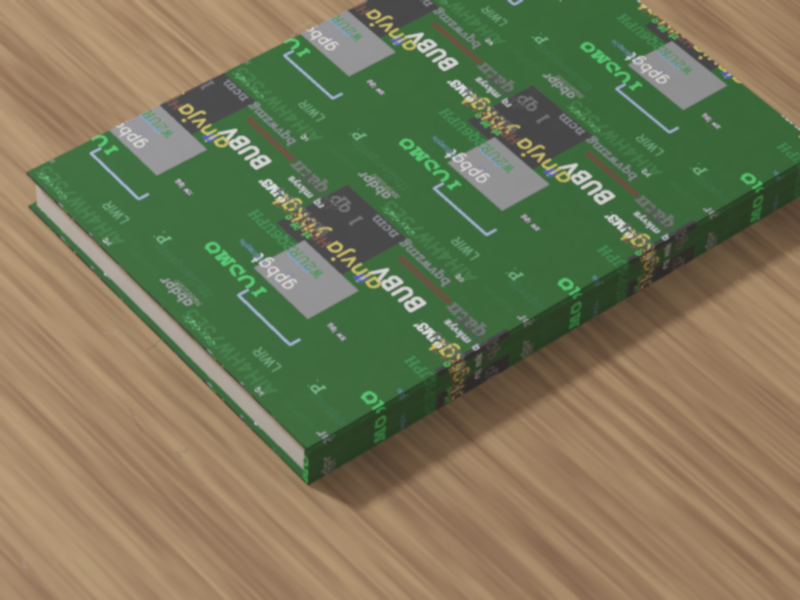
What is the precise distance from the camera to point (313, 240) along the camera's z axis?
2.862 feet

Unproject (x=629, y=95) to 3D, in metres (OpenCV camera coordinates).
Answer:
(0.067, -0.060, 0.918)

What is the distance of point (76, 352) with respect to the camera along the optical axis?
85.9 cm

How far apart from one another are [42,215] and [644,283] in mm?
172

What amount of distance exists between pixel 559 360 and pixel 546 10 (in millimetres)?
129

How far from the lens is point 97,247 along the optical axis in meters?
0.875

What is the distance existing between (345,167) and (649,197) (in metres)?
0.087

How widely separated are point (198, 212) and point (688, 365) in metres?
0.143

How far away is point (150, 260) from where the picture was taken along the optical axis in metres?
0.865

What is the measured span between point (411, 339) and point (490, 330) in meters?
0.022

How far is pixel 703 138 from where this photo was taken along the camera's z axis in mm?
907

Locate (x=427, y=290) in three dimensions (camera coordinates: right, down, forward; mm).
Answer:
(8, -3, 861)

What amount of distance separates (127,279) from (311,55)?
0.100 metres

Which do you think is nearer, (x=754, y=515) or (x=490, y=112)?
(x=754, y=515)

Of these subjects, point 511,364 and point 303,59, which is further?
point 303,59

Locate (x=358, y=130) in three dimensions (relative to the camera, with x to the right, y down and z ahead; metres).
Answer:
(-0.012, -0.049, 0.904)

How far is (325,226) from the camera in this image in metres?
0.876

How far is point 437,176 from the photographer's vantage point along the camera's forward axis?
35.11 inches

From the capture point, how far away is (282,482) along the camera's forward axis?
831 mm

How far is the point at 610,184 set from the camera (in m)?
0.893
